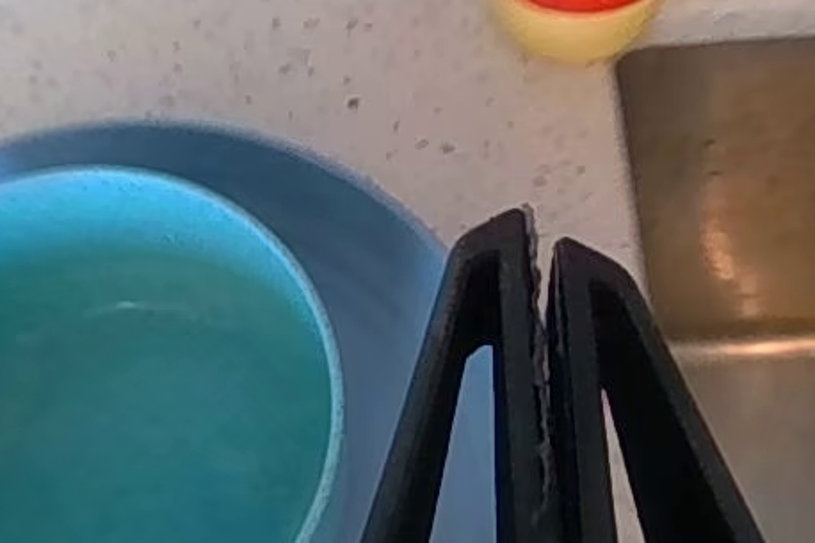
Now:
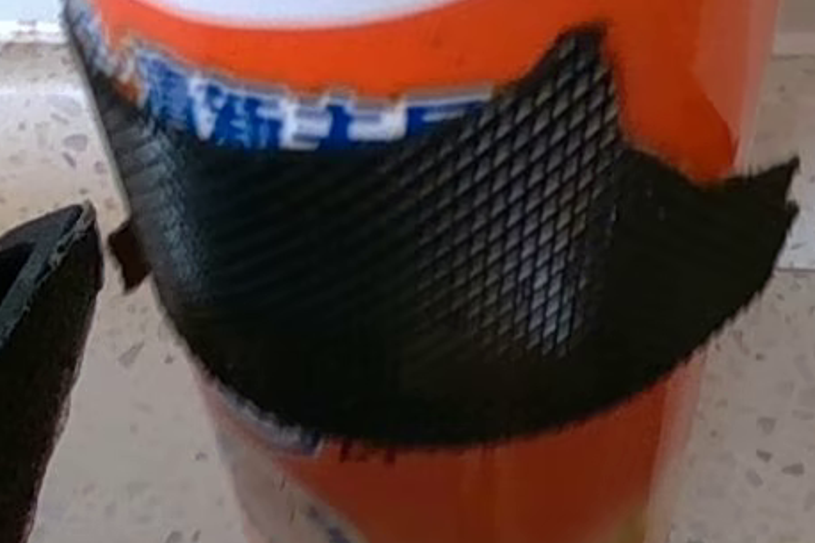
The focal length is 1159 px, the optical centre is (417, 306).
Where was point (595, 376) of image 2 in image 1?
out of view
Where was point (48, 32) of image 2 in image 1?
out of view
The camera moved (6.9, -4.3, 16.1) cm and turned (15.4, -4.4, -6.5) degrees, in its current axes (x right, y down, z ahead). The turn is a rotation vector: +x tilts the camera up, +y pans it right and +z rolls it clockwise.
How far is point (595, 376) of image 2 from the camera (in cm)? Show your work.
Same point in image 1: out of view, so can't triangulate
Depth by eye: about 8.8 cm
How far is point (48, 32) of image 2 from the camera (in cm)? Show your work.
Same point in image 1: out of view, so can't triangulate
Depth by eye: about 22.1 cm
